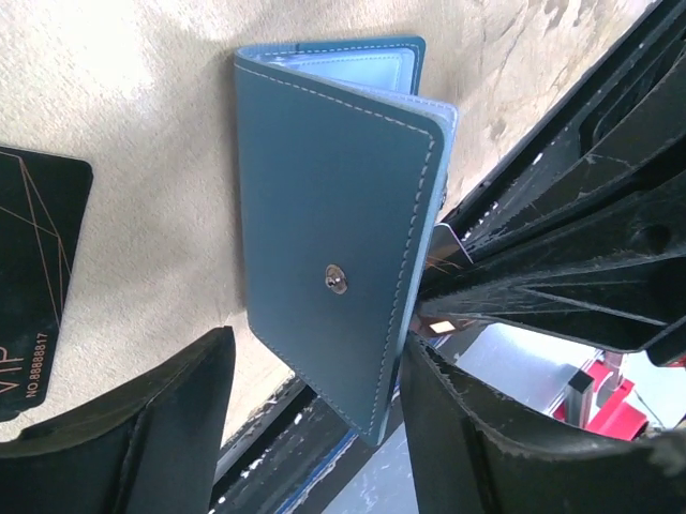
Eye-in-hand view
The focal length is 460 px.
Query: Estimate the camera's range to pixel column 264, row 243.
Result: 144mm from the camera.
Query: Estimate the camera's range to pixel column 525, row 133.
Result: 275mm from the camera.
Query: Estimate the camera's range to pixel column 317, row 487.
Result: 305mm from the camera.
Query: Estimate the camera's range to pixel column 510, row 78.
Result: 238mm from the camera.
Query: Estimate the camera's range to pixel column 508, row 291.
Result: 155mm from the camera.
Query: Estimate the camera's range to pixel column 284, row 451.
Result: 264mm from the camera.
